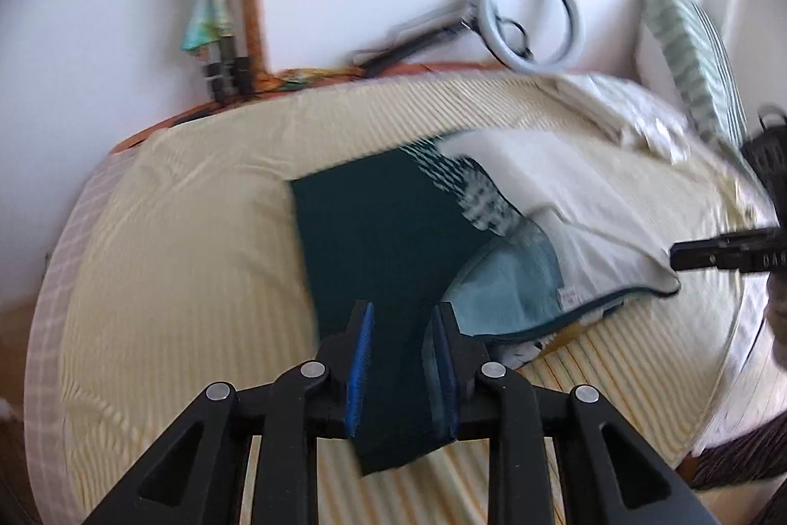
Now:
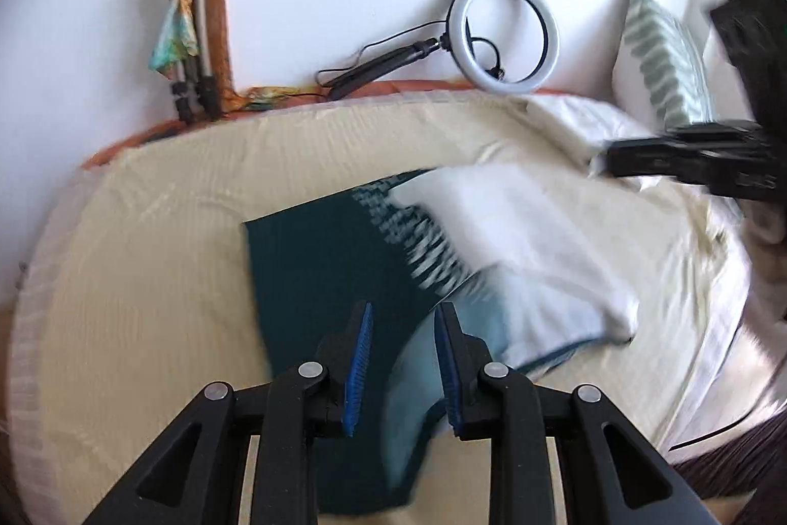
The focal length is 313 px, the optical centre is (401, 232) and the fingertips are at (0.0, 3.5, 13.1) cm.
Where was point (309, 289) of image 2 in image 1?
[357, 238]
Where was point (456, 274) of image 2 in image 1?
[506, 217]
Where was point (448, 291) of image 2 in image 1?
[500, 232]
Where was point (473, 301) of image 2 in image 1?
[525, 242]
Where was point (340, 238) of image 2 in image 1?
[389, 190]
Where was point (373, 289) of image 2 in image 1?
[423, 232]
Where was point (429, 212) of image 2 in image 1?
[475, 164]
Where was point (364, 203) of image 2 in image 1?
[412, 155]
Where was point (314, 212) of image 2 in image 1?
[360, 169]
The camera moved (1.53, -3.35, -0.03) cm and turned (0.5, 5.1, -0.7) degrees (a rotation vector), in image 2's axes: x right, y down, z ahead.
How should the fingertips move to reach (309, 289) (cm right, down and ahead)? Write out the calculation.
Match in image 1: (357, 238)
Lens distortion: small
With the camera's turn undone = (357, 238) rotated by (-0.5, -5.1, 0.7) degrees = (328, 240)
Disparity in y = 240 - 289 = -49 px
Pixels from centre = 240 - 232 = 8 px
Depth = (focal length * move down - pixels from centre * move ahead) / disparity = (313 * (-3.35) - 8 * (-0.03)) / (-49) = (-1048.55 - (-0.24)) / (-49) = -1048.31 / (-49) = 21.4 cm
Right of the camera: about -6.6 cm
Down from the camera: about 4.1 cm
From the fingertips = (right, down, depth) - fingertips = (-6.6, 4.1, 21.4) - (0.0, 3.5, 13.1) = (-6.6, 0.6, 8.3) cm
If I closed now, would that point be between the fingertips? no
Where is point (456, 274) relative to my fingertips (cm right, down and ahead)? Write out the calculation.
Match in image 1: (506, 217)
Lens distortion: small
With the camera's turn undone = (506, 217) rotated by (-0.5, -5.1, 0.7) degrees = (476, 221)
Disparity in y = 221 - 274 = -53 px
Pixels from centre = 221 - 232 = -11 px
Depth = (focal length * move down - pixels from centre * move ahead) / disparity = (313 * (-3.35) - (-11) * (-0.03)) / (-53) = (-1048.55 - 0.33) / (-53) = -1048.88 / (-53) = 19.8 cm
Right of the camera = (x - centre x) * depth / focal length = (456 - 401) * 19.8 / 313 = 3.5 cm
Down from the camera = (y - centre y) * depth / focal length = (274 - 232) * 19.8 / 313 = 2.7 cm
From the fingertips = (right, down, depth) - fingertips = (3.5, 2.7, 19.8) - (0.0, 3.5, 13.1) = (3.5, -0.8, 6.7) cm
If I closed now, would that point be between the fingertips? no
